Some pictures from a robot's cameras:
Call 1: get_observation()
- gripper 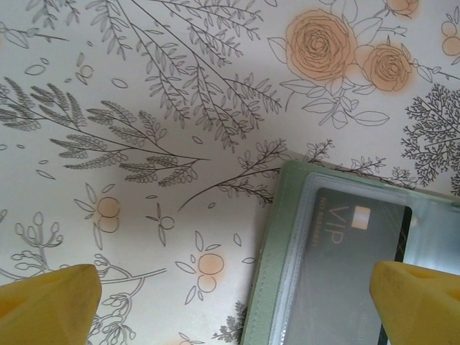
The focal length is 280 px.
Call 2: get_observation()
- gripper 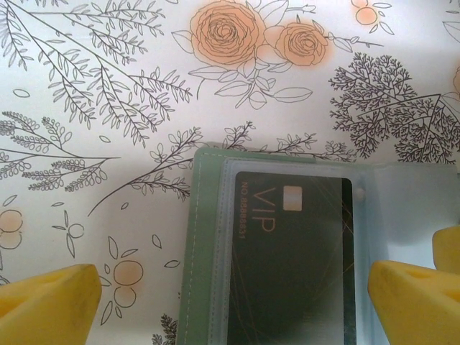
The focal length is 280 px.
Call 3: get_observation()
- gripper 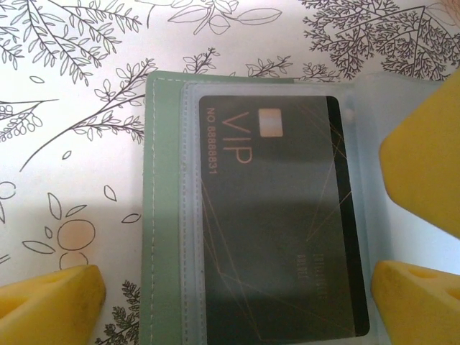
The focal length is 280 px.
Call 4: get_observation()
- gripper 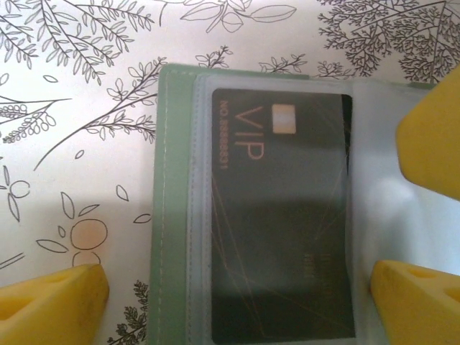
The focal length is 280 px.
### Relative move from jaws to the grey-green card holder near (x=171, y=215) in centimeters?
Estimate: 2 cm to the left, 2 cm up and 1 cm forward.

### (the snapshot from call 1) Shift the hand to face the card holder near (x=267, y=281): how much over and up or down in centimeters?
That's 2 cm to the right and 4 cm down.

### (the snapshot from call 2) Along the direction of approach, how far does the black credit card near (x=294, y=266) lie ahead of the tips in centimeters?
Approx. 2 cm.

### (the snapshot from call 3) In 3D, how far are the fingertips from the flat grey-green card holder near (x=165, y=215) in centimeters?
Something like 3 cm.

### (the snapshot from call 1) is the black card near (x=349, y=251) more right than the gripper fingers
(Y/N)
Y

